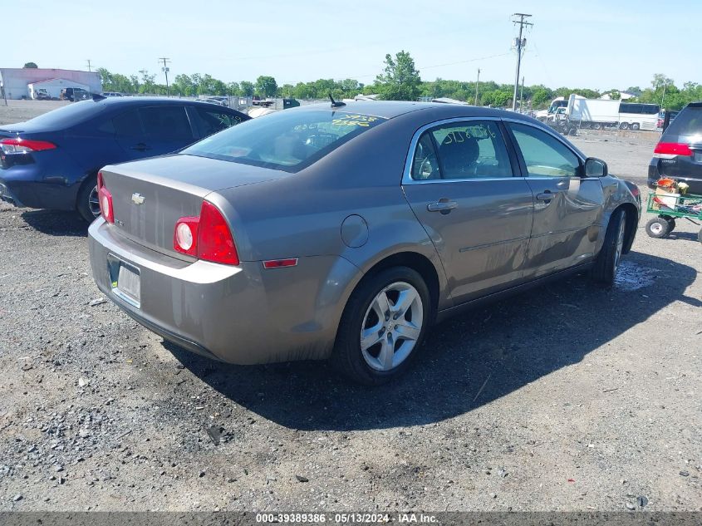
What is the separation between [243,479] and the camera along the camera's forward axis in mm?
2738

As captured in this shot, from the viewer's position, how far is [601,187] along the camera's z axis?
5195mm

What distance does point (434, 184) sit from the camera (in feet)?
12.2

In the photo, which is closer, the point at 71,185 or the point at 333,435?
the point at 333,435

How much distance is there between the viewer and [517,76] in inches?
2245

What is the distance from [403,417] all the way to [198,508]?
1.23 metres

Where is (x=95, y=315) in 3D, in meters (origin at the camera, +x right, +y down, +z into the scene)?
(-1.95, 0.40, 4.55)

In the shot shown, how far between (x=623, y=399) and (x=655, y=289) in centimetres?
254

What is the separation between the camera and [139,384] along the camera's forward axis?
3553mm

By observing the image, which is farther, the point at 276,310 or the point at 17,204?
the point at 17,204

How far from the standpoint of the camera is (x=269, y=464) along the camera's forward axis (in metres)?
2.86

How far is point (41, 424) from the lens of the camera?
310cm

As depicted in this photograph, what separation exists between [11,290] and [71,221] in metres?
2.71

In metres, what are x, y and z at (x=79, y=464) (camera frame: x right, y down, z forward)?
(-1.27, 0.94, 2.80)

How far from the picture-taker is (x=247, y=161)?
11.7 feet

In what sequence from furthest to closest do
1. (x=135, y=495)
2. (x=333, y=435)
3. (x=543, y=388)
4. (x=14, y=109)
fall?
(x=14, y=109) → (x=543, y=388) → (x=333, y=435) → (x=135, y=495)

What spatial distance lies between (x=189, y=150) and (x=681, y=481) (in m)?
3.45

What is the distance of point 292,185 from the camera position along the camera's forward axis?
10.2 ft

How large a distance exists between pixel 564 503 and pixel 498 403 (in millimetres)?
878

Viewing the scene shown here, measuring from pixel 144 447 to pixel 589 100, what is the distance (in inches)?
2611

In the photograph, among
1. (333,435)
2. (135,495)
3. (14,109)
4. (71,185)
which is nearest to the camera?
(135,495)

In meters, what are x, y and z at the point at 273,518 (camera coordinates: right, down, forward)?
(-0.32, 1.07, 2.49)

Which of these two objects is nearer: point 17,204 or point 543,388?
point 543,388
